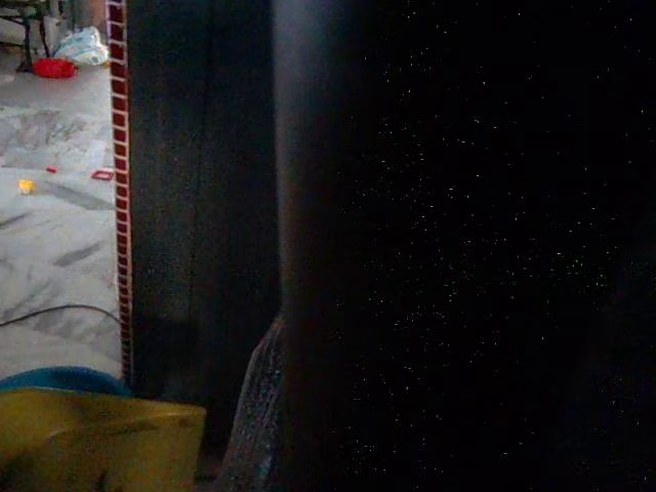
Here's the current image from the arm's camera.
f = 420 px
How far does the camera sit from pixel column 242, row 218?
52.8 centimeters

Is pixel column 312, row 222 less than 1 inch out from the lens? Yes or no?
No

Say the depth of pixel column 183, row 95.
46.8 centimeters

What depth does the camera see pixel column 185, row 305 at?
65.2 centimeters

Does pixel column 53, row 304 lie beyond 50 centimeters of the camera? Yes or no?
Yes

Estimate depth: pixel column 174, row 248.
59.4 centimeters

